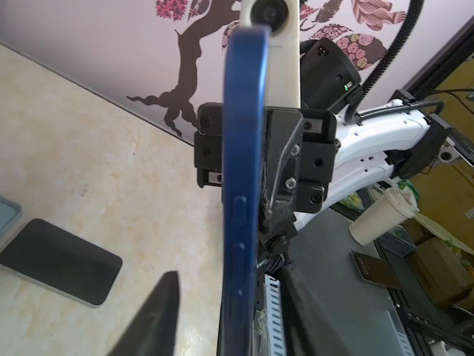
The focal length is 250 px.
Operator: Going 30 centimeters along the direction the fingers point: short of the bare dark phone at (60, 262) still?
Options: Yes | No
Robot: No
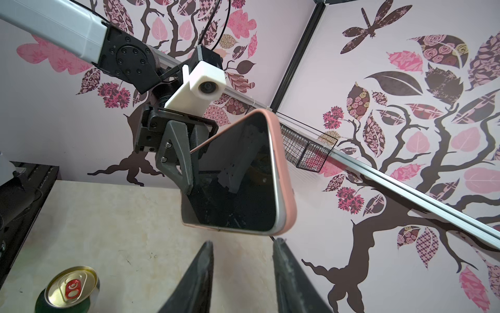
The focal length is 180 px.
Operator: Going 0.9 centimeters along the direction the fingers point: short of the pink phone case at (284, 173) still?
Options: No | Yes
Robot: Yes
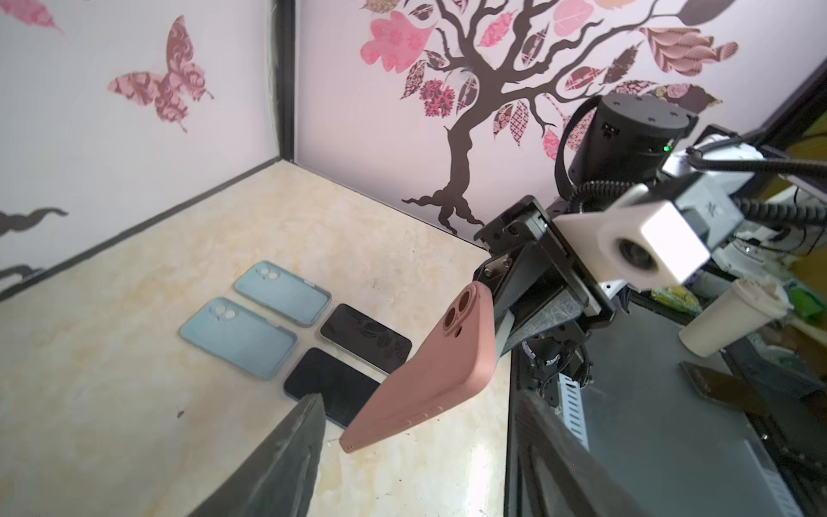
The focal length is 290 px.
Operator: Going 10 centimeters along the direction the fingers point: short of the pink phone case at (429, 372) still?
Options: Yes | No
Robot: No
